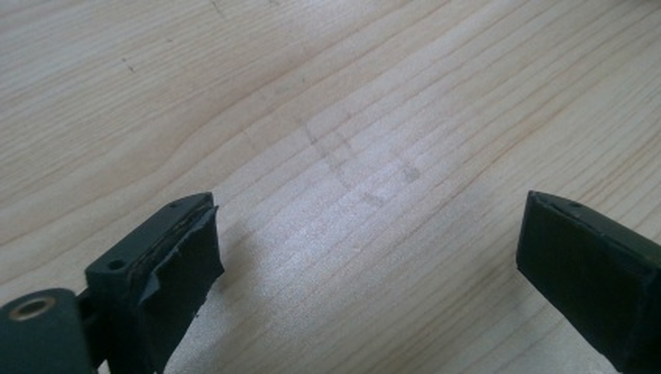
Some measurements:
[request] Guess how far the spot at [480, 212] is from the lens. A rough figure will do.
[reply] 11 cm
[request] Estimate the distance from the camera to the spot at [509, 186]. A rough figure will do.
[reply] 12 cm
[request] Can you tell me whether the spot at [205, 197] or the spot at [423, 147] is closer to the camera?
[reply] the spot at [205, 197]
